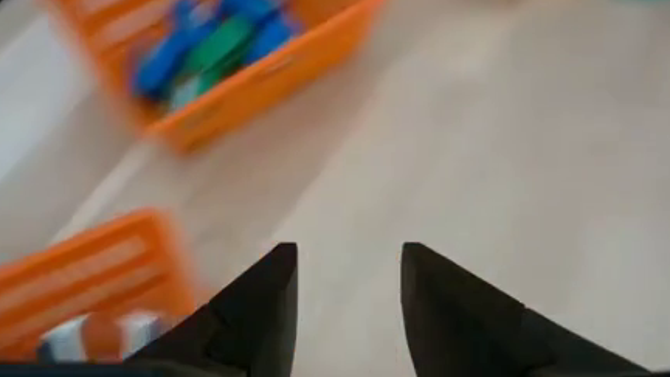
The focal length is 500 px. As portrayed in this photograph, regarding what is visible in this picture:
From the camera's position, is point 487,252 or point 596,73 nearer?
point 487,252

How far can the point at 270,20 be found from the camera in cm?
28.5

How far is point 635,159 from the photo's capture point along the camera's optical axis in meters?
0.286

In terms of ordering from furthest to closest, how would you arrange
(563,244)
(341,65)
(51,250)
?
(341,65) > (563,244) > (51,250)

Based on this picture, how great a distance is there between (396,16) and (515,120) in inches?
3.89

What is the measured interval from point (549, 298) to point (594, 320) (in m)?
0.022

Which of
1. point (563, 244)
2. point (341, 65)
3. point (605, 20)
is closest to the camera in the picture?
point (563, 244)

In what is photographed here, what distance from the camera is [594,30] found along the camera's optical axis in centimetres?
32.1

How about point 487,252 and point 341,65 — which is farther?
point 341,65

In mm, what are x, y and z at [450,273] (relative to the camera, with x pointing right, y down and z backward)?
(20, 15, -90)

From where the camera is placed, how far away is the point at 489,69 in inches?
12.05

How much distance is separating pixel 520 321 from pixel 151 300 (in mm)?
194

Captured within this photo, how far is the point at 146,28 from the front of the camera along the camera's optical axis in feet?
0.971

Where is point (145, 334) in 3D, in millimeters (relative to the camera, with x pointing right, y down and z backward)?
(-77, 59, -199)

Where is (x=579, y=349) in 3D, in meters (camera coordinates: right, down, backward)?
(0.030, 0.020, -0.065)

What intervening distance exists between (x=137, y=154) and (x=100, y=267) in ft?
0.289

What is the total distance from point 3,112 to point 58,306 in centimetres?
14.3

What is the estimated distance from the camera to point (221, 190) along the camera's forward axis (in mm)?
267

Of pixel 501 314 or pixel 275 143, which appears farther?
pixel 275 143

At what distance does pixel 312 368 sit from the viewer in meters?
0.234

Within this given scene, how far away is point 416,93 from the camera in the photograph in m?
0.297

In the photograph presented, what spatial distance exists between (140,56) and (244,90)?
92 mm

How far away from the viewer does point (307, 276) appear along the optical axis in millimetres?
251
